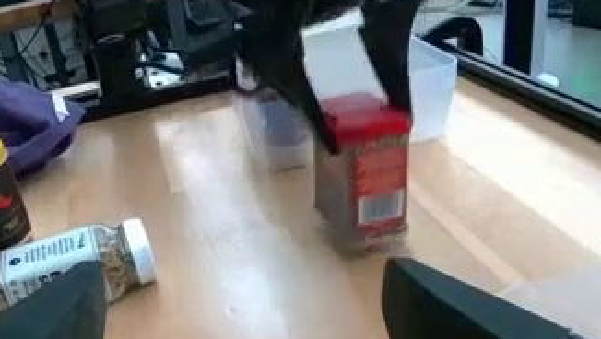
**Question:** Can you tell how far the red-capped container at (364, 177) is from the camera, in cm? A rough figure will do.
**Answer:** 39 cm

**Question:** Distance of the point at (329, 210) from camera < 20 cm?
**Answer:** No

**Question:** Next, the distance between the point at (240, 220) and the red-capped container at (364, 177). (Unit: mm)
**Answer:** 126 mm

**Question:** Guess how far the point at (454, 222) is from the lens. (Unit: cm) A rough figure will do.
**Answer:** 45 cm

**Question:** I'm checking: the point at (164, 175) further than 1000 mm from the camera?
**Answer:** No

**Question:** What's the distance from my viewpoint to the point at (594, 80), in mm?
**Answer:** 3181 mm

